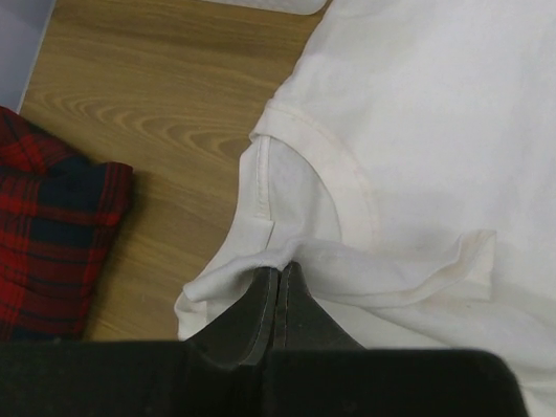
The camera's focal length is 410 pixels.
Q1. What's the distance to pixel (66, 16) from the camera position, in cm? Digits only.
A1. 40.0

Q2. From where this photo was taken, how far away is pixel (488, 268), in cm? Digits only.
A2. 24.0

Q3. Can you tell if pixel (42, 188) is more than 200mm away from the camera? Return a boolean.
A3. true

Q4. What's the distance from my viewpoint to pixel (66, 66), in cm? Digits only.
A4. 39.4

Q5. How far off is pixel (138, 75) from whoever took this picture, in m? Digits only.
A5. 0.365

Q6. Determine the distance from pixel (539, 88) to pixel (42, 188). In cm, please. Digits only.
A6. 35.4

